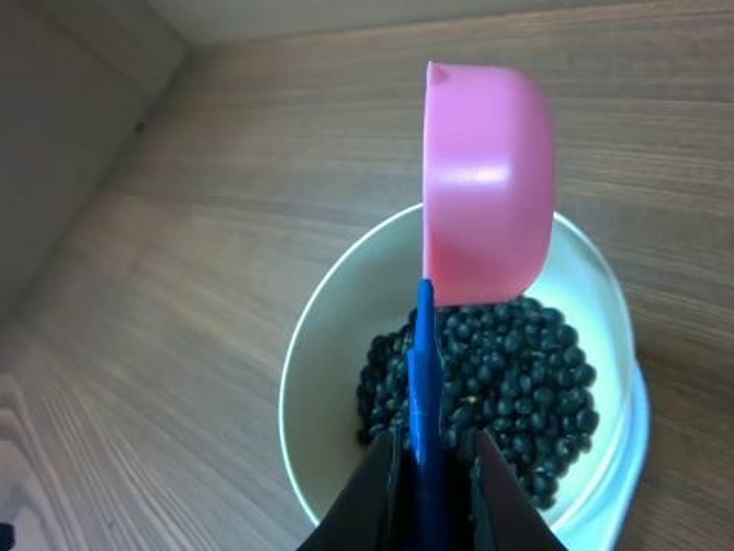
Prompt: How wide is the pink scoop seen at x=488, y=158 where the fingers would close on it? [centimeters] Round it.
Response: 4 centimeters

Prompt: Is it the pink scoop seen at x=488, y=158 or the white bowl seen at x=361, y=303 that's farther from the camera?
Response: Farther: the white bowl

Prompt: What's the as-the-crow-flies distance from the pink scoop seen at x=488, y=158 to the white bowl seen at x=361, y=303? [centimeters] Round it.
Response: Somewhere around 16 centimeters.

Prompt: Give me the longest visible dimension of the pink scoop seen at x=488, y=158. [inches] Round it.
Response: About 3 inches, I think.

